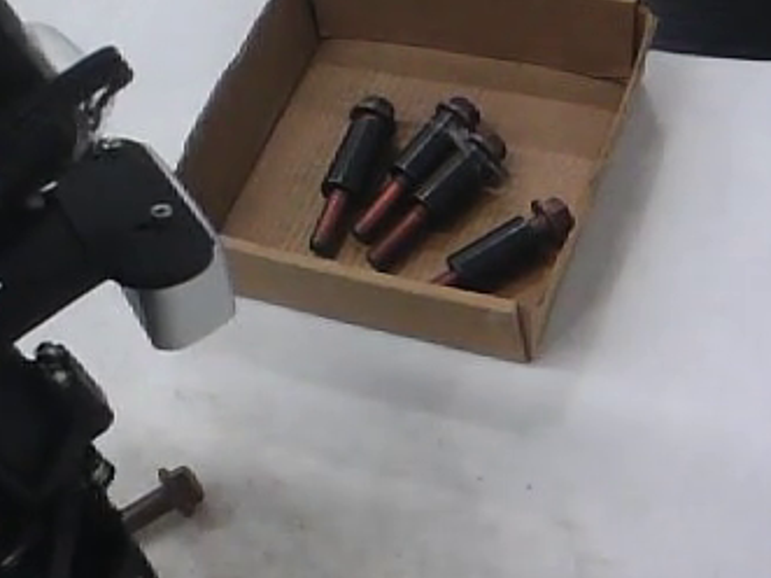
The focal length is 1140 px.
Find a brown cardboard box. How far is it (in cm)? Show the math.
Location: (548, 54)
Edge pixels: (214, 88), (594, 183)
Apparent size = √((594 − 214)² + (183 − 88)²) = 392 px
Real size ≈ 16.0 cm
Distance from the camera = focal length × real size ÷ apparent size = 1140 × 16.0 ÷ 392 = 46.5 cm
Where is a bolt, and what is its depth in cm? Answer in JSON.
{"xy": [180, 492], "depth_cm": 41.1}
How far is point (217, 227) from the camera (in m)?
0.477
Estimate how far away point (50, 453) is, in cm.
27.1
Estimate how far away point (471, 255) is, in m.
0.436
